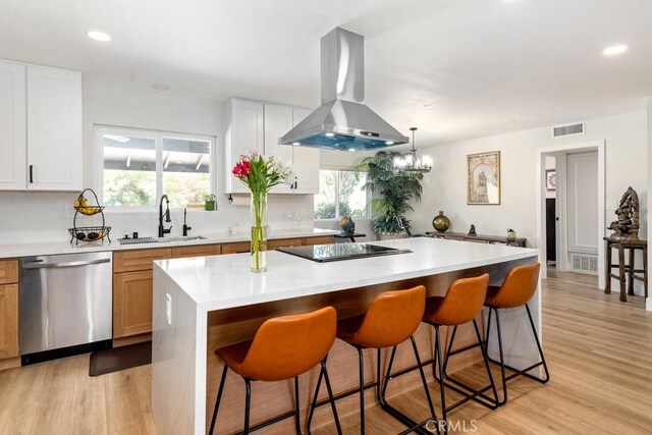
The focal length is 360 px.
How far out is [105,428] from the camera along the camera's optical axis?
6.91ft

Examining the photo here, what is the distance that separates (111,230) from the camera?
149 inches

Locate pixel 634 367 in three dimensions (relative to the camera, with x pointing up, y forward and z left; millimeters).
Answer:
(-1176, 2824, -2420)

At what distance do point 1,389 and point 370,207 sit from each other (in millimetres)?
6512

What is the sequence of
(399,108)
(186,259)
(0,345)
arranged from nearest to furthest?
(186,259), (0,345), (399,108)

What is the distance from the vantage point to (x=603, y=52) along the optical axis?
118 inches

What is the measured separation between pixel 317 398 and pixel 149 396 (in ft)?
3.93

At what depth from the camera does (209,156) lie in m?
4.45

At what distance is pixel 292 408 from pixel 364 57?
260 cm

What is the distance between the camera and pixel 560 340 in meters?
3.37

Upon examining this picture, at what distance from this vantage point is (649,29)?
103 inches

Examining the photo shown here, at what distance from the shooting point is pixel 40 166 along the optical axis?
125 inches

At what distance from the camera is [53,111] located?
10.6ft

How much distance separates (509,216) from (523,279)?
442cm

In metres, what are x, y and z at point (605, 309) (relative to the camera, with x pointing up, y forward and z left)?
(-1.09, 4.29, -3.34)

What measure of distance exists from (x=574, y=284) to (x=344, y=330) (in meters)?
5.13

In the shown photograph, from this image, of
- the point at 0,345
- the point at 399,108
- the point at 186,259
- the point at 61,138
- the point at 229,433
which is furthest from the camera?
the point at 399,108

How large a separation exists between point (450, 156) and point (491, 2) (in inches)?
208

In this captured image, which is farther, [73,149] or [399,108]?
[399,108]

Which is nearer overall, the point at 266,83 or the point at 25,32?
the point at 25,32

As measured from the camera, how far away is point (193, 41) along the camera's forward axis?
2.75 m

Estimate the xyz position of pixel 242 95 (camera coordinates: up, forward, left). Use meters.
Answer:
(1.40, 4.12, 0.95)

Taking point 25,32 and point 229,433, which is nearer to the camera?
point 229,433
